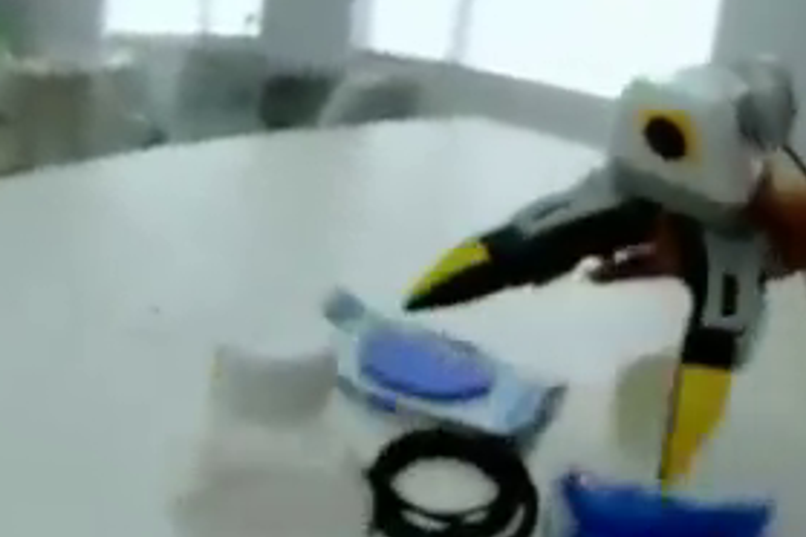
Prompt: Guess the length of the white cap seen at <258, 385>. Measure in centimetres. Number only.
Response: 3.0

